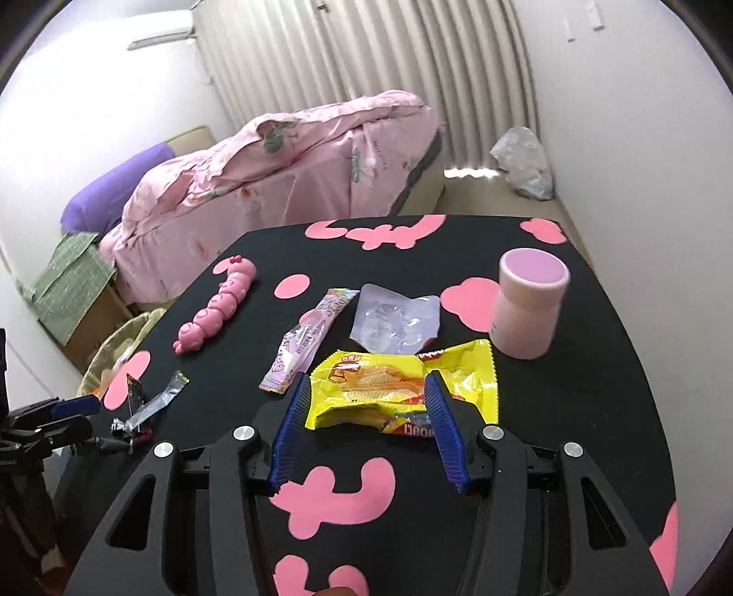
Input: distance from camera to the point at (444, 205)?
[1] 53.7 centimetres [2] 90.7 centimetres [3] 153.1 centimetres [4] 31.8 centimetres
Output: 3
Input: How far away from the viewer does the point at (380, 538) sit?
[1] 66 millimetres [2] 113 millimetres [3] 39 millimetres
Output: 2
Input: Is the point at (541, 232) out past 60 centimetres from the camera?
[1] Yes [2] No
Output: 2
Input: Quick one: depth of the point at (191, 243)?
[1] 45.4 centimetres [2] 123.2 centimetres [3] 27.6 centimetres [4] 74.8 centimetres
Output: 4
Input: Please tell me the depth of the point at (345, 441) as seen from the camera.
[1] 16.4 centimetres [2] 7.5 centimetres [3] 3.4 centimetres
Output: 1
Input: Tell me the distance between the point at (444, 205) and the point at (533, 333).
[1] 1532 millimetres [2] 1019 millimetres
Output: 1
